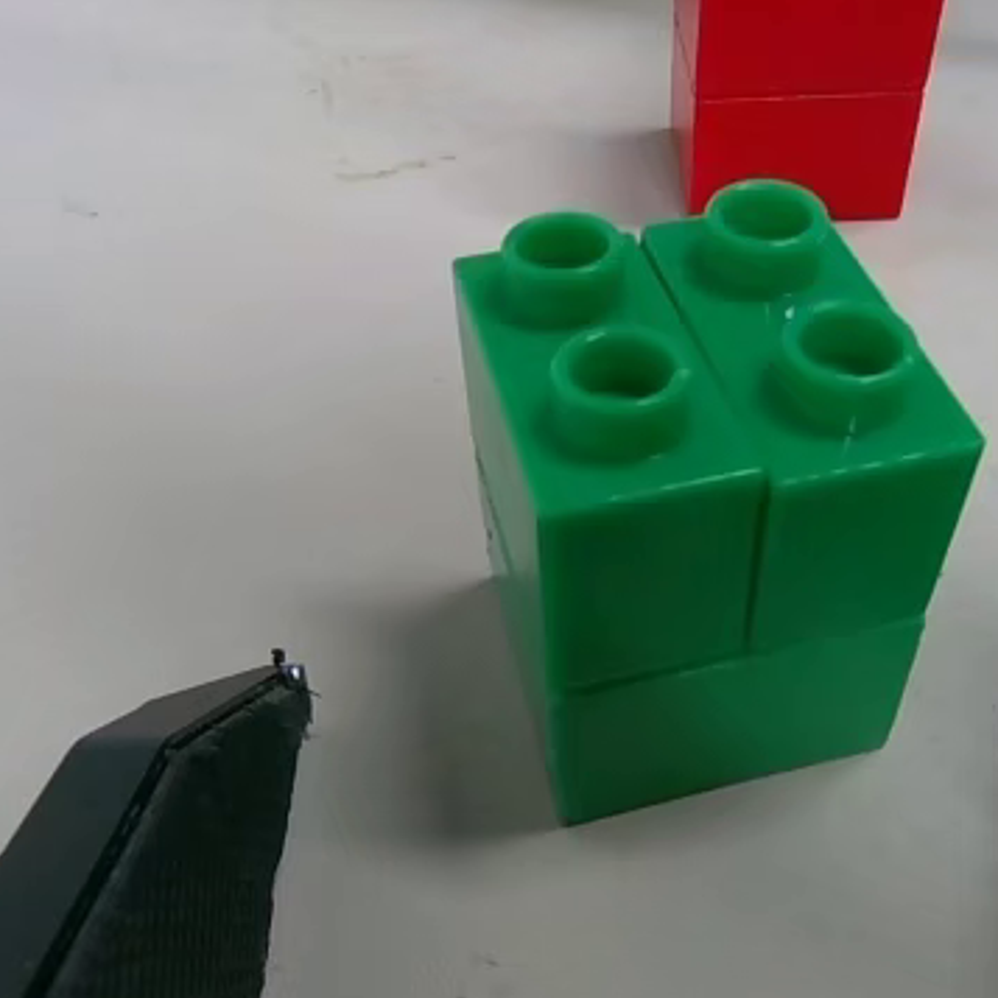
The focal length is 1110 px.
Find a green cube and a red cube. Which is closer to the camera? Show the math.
Green cube: pixel (719, 496), depth ≈ 7.3 cm
Red cube: pixel (803, 82), depth ≈ 13.8 cm
Depths: 7.3 < 13.8
Answer: green cube
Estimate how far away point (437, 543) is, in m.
0.115
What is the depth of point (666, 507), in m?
0.073
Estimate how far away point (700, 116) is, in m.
0.142
